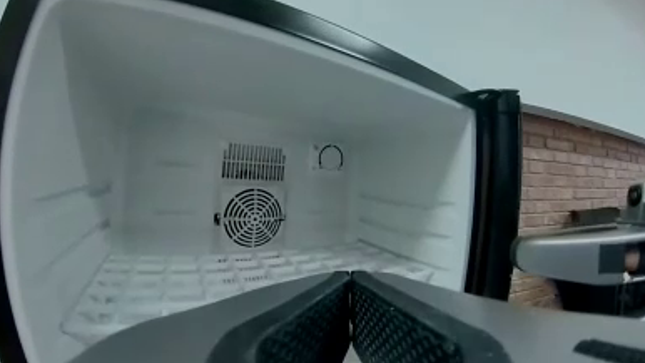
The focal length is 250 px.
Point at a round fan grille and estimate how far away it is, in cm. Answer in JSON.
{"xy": [254, 218], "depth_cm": 32.0}
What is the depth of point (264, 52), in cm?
15.1
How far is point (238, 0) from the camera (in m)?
0.125
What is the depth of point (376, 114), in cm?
28.1
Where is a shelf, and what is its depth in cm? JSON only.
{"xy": [182, 275], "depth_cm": 21.4}
